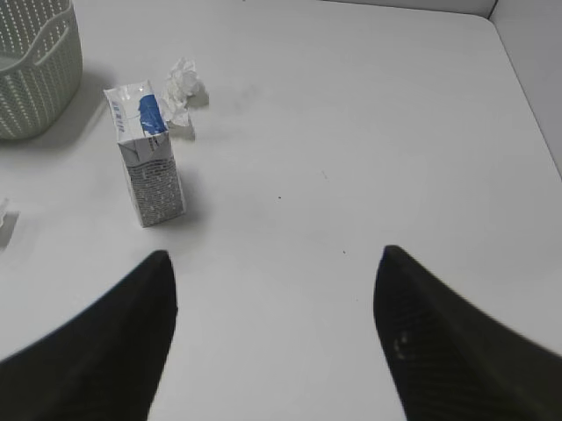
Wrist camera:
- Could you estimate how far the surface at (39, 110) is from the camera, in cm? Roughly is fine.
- 40 cm
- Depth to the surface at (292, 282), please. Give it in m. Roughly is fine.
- 0.34 m
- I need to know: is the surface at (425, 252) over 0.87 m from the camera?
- no
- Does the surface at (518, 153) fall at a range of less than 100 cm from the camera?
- yes
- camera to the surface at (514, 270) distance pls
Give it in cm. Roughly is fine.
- 36 cm
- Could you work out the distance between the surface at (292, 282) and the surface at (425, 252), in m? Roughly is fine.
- 0.12 m
